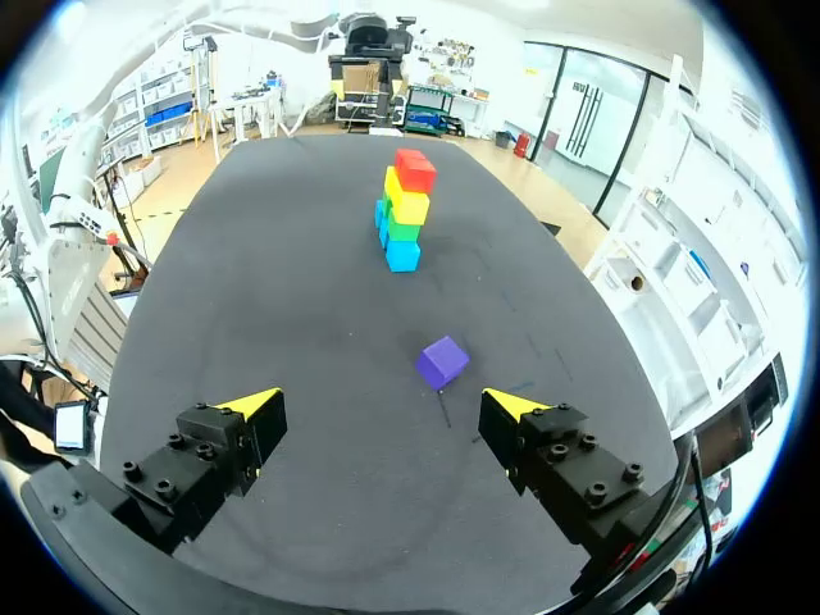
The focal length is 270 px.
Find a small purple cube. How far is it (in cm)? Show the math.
Location: (442, 359)
Endpoints: (422, 377), (459, 347)
Span in the image = √((459 − 422)² + (377 − 347)²) = 48 px
True span ≈ 4.0 cm
Distance from the camera = focal length × true span ÷ span in the image = 270 × 4.0 ÷ 48 = 22.5 cm
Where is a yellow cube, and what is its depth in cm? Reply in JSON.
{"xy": [411, 205], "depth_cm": 26.8}
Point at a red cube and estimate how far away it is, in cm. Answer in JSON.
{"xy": [414, 169], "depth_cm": 25.1}
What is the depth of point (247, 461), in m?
0.065
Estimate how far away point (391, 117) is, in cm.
218.1
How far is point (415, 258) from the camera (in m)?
0.307
